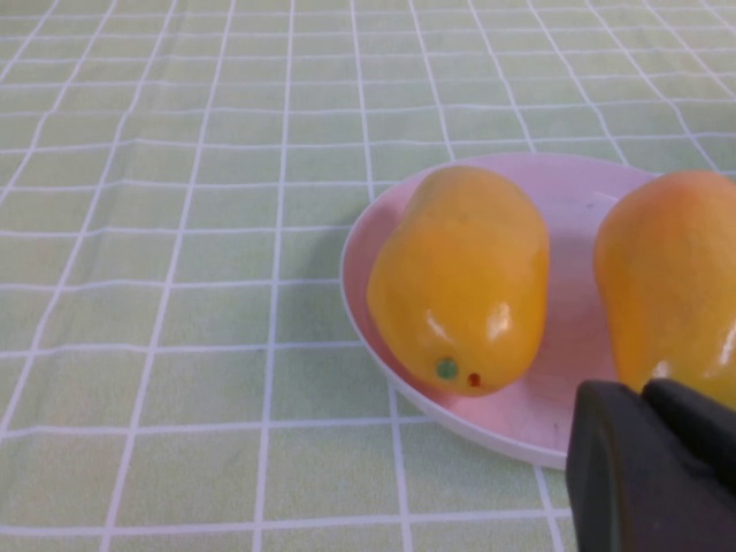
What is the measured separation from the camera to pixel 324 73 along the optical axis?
474mm

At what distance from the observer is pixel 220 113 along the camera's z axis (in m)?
0.43

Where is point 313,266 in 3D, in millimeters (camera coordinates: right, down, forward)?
(-24, -12, 324)

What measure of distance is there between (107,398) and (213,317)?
0.05m

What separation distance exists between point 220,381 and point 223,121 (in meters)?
0.21

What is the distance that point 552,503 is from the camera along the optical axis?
0.23 m

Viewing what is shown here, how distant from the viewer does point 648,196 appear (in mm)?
259

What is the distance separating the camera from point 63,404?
0.866 ft

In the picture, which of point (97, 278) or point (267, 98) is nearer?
point (97, 278)

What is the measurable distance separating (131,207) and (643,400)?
12.04 inches

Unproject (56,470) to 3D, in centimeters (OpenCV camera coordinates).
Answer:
(-10.6, 6.2, 24.3)

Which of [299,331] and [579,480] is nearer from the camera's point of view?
[579,480]

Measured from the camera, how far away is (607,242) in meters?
0.26

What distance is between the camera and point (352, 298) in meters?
0.29

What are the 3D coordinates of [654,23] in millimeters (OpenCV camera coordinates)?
(222, -205, 538)

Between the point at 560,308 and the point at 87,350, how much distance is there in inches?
7.78

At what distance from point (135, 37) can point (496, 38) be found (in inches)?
10.41

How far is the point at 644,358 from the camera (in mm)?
225

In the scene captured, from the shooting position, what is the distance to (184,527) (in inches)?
8.97

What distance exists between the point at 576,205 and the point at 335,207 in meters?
0.12

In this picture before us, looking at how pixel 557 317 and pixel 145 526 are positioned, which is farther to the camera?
pixel 557 317

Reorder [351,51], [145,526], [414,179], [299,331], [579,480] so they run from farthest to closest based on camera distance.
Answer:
[351,51] → [414,179] → [299,331] → [145,526] → [579,480]

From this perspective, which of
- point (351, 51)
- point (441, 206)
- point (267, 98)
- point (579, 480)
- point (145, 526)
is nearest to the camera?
point (579, 480)
